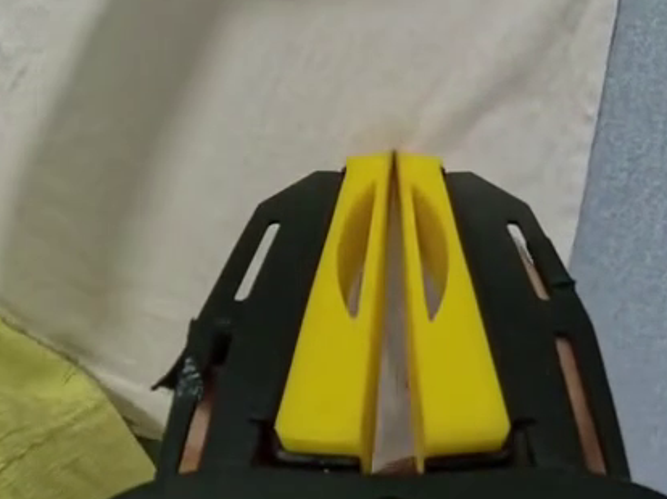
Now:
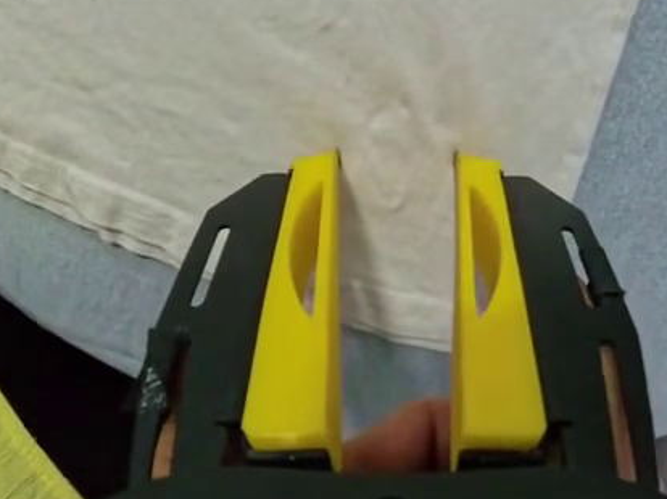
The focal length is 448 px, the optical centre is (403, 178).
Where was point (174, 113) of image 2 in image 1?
[169, 320]
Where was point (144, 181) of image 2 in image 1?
[147, 376]
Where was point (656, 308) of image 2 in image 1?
[652, 463]
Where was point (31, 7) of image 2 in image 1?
[41, 216]
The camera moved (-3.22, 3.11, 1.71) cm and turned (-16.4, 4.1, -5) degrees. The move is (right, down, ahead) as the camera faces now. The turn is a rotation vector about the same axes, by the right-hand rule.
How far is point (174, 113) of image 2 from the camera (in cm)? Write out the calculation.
In image 1: (169, 320)
Lens distortion: too large to triangulate
Estimated depth ≈ 18.4 cm
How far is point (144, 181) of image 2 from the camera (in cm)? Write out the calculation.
In image 1: (147, 376)
Lens distortion: too large to triangulate
Estimated depth ≈ 19.4 cm
